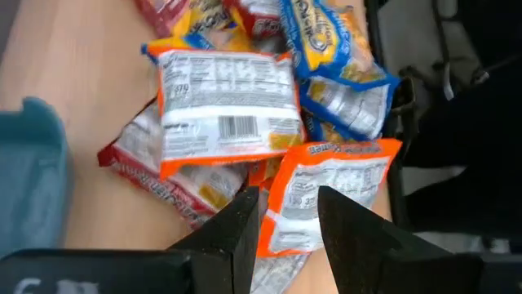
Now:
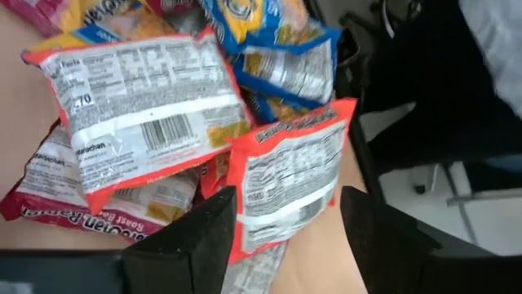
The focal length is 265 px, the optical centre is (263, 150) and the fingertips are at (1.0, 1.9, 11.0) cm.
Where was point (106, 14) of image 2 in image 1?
[207, 28]
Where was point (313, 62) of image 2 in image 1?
[369, 100]
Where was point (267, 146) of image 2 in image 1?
[316, 160]
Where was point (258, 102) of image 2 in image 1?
[313, 123]
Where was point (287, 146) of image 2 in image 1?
[332, 165]
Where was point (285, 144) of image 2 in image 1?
[331, 163]
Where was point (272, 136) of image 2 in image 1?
[321, 152]
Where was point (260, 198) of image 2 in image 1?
[299, 203]
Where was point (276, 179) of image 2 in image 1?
[316, 190]
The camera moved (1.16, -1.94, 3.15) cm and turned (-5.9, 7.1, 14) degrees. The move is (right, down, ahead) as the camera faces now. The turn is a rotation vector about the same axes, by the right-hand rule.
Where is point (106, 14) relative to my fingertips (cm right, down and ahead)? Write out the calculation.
Match in image 1: (207, 28)
Lens distortion: small, but there's too little parallax to triangulate reliably
Depth by eye ≈ 24.5 cm
Right of the camera ≈ -14.7 cm
Down from the camera ≈ -12.7 cm
From the fingertips = (right, down, depth) − fingertips = (-14.7, -12.7, 24.5) − (1.0, 1.9, 11.0) = (-15.7, -14.6, 13.5) cm
Between the fingers? no
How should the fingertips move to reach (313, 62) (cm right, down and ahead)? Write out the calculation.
Match in image 1: (369, 100)
Lens distortion: small
With the camera's turn undone = (369, 100) rotated by (5.9, -7.1, -14) degrees = (317, 53)
Shift in y = 53 − 62 = -9 px, too small to triangulate
Depth by eye ≈ 25.7 cm
Right of the camera = (x − centre x) × depth / focal length = (313 − 263) × 25.7 / 265 = 4.8 cm
Down from the camera = (y − centre y) × depth / focal length = (62 − 150) × 25.7 / 265 = -8.5 cm
From the fingertips = (right, down, depth) − fingertips = (4.8, -8.5, 25.7) − (1.0, 1.9, 11.0) = (3.8, -10.4, 14.7) cm
Between the fingers? no
